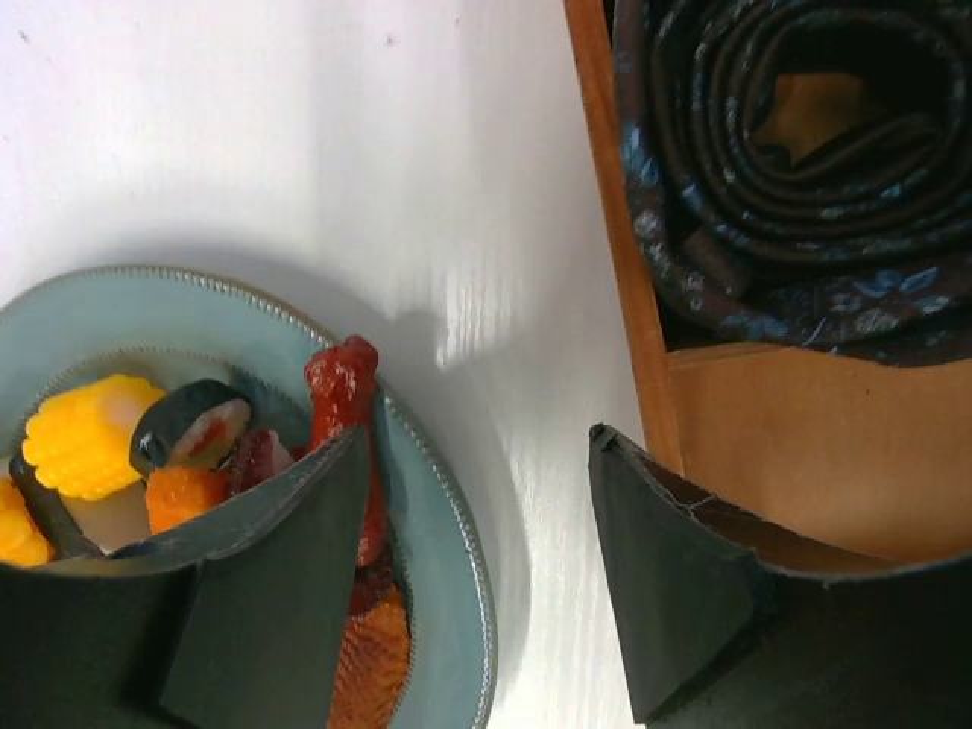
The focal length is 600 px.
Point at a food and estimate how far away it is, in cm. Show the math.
Position in the image: (79, 433)
Opposite edges: (69, 495), (104, 378)
Apparent size = √((104 − 69)² + (495 − 378)²) = 122 px
True size ≈ 3.7 cm
Distance = focal length × true size ÷ apparent size = 600 × 3.7 ÷ 122 = 18.2 cm
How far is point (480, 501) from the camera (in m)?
0.19
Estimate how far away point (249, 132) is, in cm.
18.2
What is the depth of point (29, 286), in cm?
21.4
